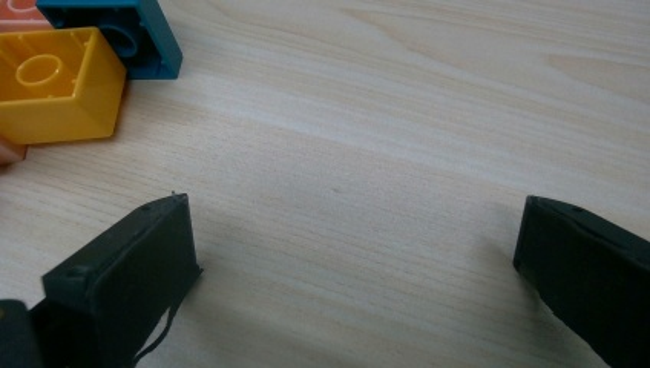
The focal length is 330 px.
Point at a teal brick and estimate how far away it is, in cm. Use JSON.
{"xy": [126, 36], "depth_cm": 11.7}
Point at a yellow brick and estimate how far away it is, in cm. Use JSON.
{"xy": [59, 86], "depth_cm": 10.1}
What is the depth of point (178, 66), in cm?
13.1
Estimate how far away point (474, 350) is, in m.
0.09
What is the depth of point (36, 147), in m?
0.12
